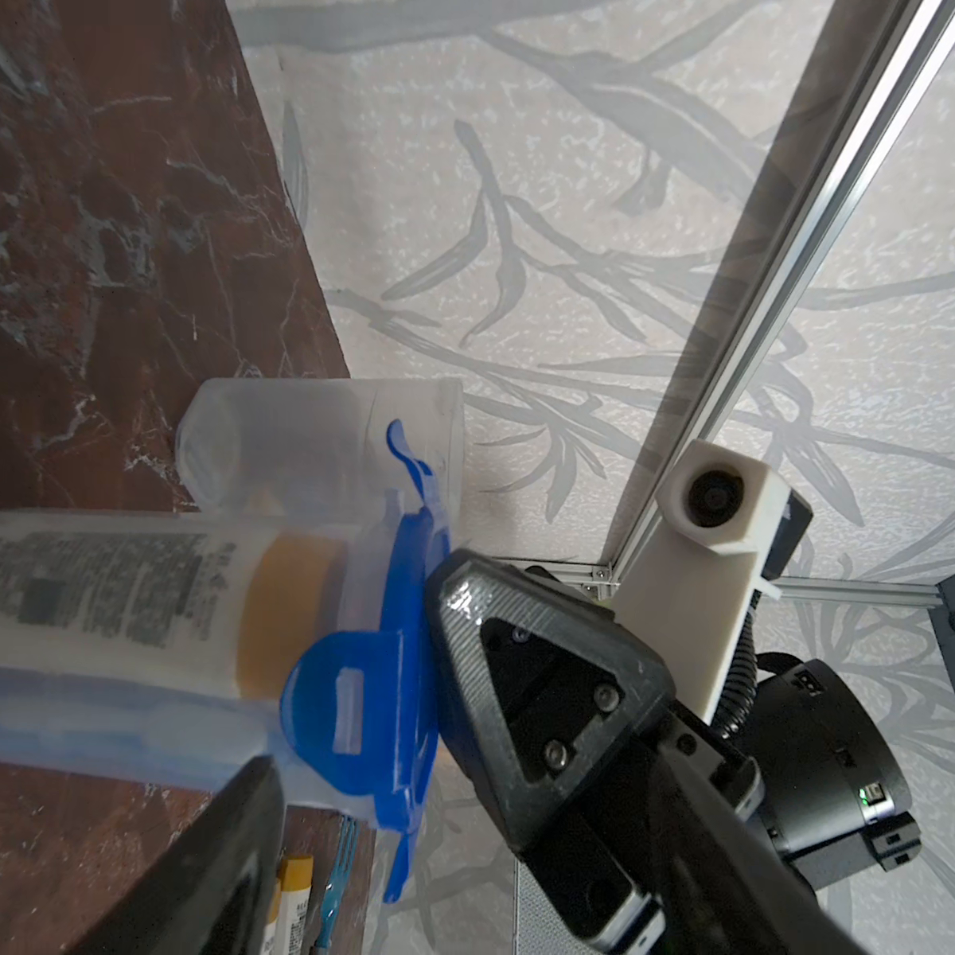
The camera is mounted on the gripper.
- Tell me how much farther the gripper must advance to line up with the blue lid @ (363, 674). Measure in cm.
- About 2.3 centimetres, forward only.
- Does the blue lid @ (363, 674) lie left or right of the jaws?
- Left, judging by the image.
